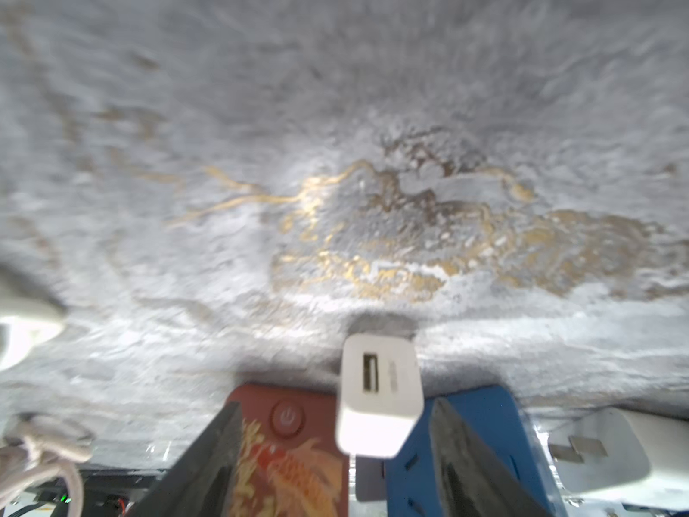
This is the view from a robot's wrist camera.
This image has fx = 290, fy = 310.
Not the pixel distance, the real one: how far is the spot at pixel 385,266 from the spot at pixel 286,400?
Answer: approximately 3.2 in
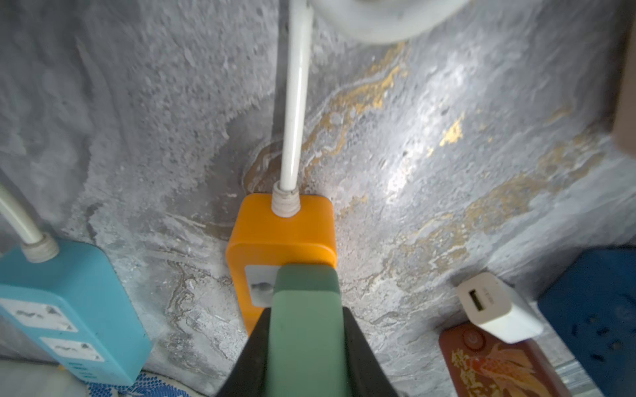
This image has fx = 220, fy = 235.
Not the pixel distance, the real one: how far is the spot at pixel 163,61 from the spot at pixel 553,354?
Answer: approximately 14.1 in
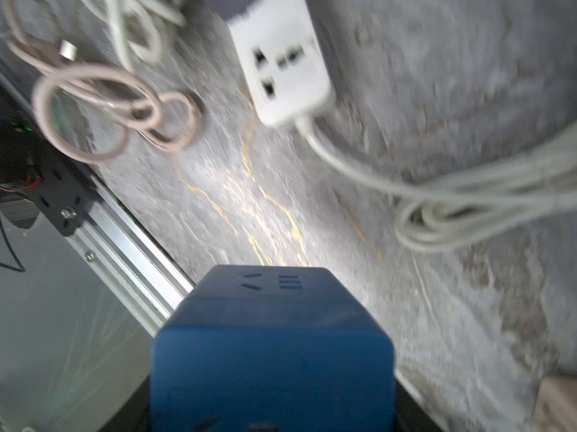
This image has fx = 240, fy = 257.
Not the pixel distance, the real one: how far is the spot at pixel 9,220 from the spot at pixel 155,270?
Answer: approximately 8.2 in
